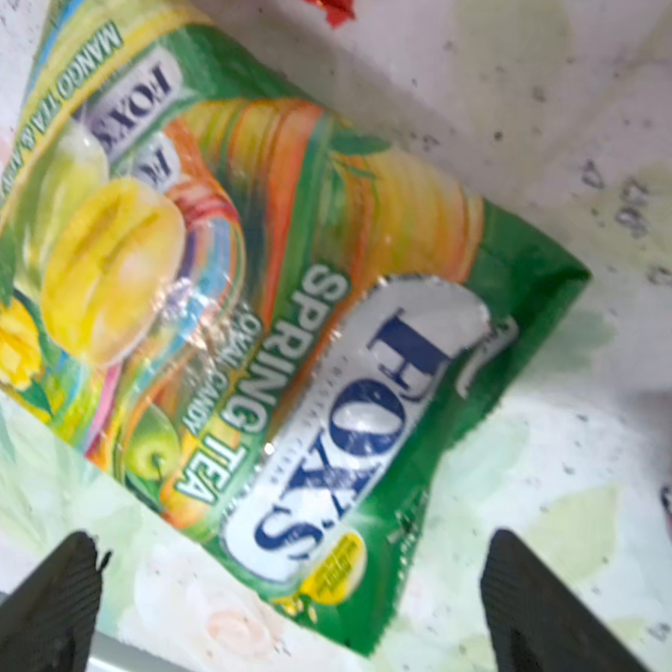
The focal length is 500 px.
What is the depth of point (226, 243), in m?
0.106
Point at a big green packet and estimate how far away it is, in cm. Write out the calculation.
Location: (255, 306)
Edge pixels: (91, 460), (341, 119)
Size in the image = √((341 - 91)² + (460 - 119)²) = 423 px
Physical size ≈ 9.7 cm
Distance from the camera = focal length · physical size / size in the image = 500 · 9.7 / 423 = 11.5 cm
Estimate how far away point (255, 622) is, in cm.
17.9
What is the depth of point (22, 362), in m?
0.132
